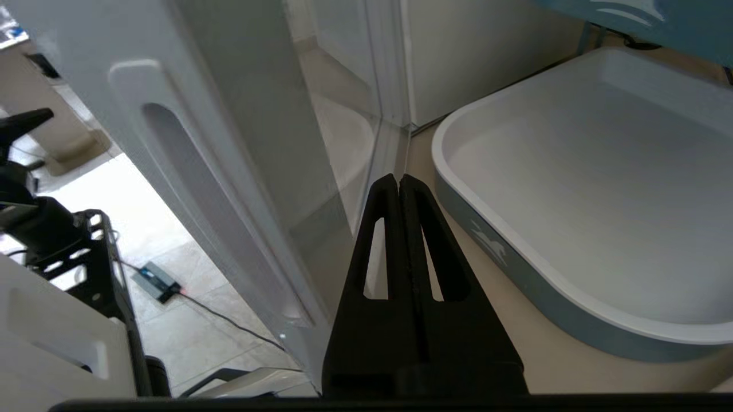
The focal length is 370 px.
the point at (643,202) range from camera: 41.5 cm
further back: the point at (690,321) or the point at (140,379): the point at (140,379)
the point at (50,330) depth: 40.3 cm
